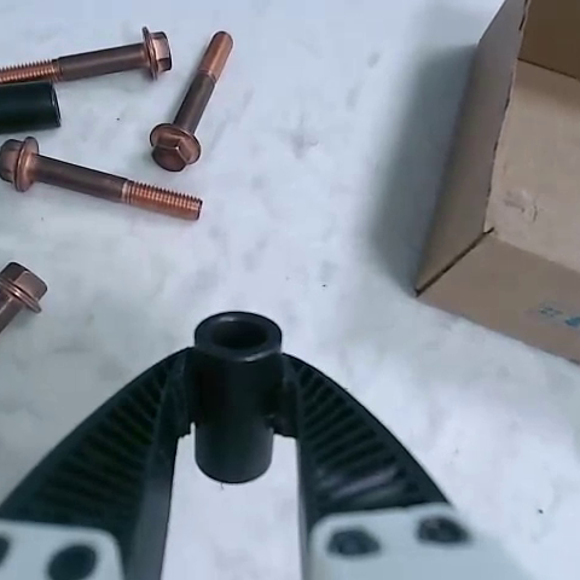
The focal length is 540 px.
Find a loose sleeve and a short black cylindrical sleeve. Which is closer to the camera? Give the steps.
Loose sleeve: at (9, 109), depth: about 19.8 cm
Short black cylindrical sleeve: at (237, 411), depth: about 12.3 cm
Compare the depths: 12.3 < 19.8
Closer to the camera: short black cylindrical sleeve
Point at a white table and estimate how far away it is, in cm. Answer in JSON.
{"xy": [320, 242], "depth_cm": 20.7}
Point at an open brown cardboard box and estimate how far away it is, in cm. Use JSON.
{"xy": [574, 180], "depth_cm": 23.1}
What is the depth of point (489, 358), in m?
0.196
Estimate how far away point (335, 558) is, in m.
0.072
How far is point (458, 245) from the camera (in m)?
0.174
